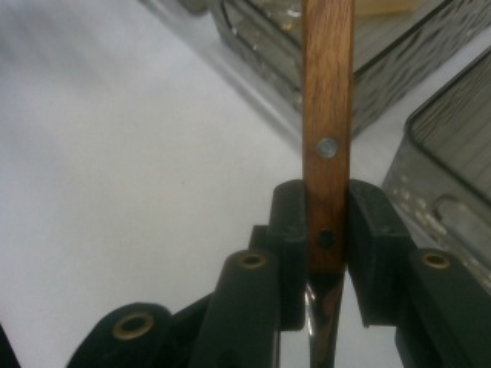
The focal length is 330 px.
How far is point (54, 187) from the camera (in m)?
0.246
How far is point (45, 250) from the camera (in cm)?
22.9
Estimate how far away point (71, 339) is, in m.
0.207
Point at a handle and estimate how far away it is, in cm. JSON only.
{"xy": [327, 92], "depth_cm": 8.2}
